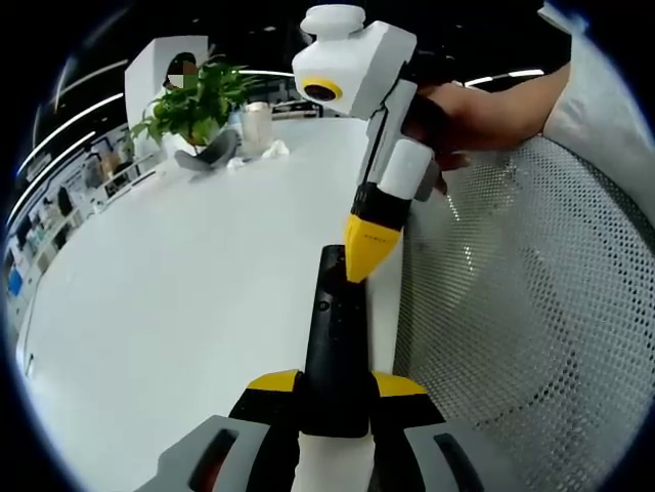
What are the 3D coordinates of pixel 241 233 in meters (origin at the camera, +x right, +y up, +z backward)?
(-0.113, 0.034, -0.230)

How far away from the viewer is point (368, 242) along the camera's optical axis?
0.374ft

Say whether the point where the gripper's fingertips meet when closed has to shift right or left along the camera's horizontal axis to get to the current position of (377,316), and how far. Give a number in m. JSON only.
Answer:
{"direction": "right", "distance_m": 0.031}

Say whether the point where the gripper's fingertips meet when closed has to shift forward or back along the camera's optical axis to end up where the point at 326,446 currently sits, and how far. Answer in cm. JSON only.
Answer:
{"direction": "back", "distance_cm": 3.6}

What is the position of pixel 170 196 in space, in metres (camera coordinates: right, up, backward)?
(-0.359, 0.142, -0.342)

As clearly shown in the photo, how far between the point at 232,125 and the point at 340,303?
0.572 metres

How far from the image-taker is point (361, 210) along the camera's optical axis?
108 mm

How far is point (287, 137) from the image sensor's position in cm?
62.1

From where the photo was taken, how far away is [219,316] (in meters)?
0.152

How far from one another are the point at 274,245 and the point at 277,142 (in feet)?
1.198

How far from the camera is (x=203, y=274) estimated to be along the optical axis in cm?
18.4

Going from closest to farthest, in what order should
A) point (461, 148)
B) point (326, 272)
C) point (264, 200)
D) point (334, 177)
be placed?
point (461, 148)
point (326, 272)
point (264, 200)
point (334, 177)

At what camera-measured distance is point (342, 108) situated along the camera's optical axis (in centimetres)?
12.6

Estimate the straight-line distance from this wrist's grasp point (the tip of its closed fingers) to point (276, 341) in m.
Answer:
0.043

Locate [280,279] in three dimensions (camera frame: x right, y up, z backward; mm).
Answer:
(-49, -14, -181)

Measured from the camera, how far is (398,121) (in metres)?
0.081

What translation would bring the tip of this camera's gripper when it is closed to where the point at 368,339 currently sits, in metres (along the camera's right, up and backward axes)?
(0.023, -0.002, -0.015)

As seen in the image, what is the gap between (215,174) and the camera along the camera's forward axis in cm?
39.8

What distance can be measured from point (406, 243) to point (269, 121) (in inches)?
17.85

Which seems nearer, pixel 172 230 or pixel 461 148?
pixel 461 148

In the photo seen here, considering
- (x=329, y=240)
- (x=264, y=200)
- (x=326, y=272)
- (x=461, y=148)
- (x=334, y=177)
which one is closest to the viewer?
(x=461, y=148)

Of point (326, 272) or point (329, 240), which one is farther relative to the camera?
point (329, 240)

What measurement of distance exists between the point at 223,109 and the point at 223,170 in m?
0.187

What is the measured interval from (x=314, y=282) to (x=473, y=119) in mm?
167

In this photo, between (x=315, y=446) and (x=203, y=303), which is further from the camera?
(x=203, y=303)

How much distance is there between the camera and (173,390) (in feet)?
0.333

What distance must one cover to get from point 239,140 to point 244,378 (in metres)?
0.547
